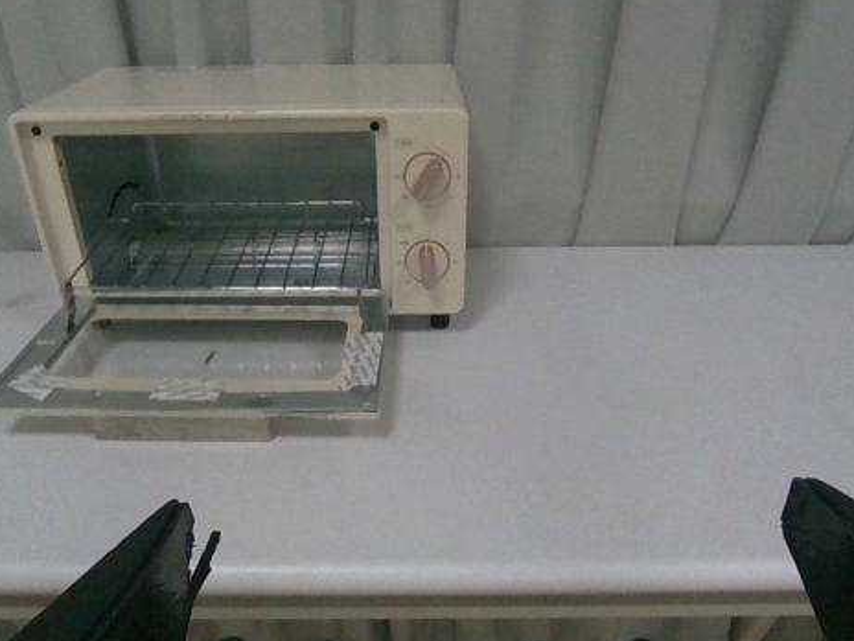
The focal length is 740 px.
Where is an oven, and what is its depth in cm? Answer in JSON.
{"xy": [238, 220], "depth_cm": 76.7}
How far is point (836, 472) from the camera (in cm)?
50.2
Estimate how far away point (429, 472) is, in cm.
49.9
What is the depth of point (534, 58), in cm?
70.4
